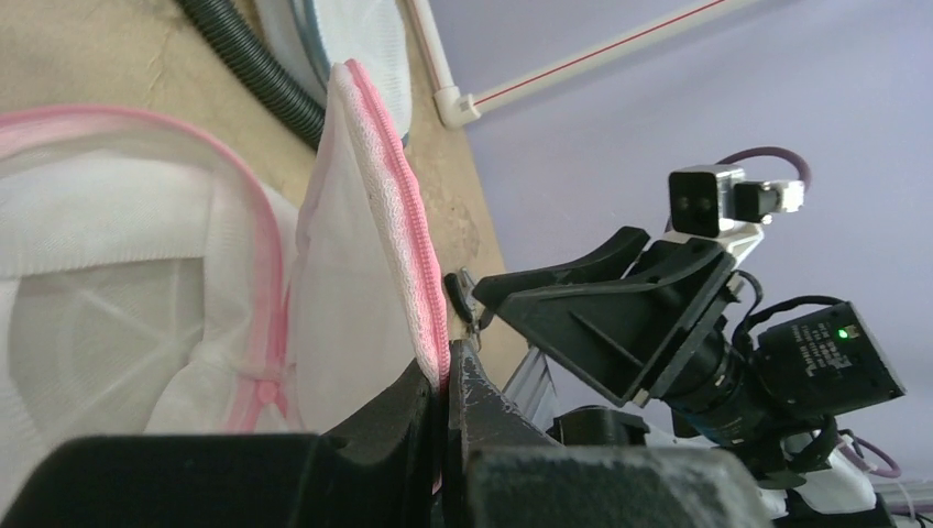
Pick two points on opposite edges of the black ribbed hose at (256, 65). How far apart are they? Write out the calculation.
True size ~ 2.5 cm
Edge pixels: (240, 79), (270, 54)
Size in pixels = sqrt((270 - 240)**2 + (79 - 54)**2) = 39 px
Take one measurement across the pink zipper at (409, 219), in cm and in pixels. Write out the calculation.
True size ~ 7.8 cm
Edge pixels: (368, 76), (448, 352)
Size in pixels = sqrt((448 - 368)**2 + (352 - 76)**2) = 287 px
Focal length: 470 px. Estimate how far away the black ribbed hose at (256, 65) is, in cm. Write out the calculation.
Depth = focal length * true size / size in pixels = 470 * 2.5 / 39 = 30.1 cm
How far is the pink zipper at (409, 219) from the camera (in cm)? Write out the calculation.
Depth = focal length * true size / size in pixels = 470 * 7.8 / 287 = 12.8 cm
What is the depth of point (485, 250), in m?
0.652
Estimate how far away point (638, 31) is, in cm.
51.8
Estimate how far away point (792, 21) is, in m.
0.578
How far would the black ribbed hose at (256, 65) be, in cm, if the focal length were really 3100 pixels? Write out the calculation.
Depth = focal length * true size / size in pixels = 3100 * 2.5 / 39 = 198.7 cm
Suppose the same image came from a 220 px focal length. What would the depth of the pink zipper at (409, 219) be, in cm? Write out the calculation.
Depth = focal length * true size / size in pixels = 220 * 7.8 / 287 = 6.0 cm
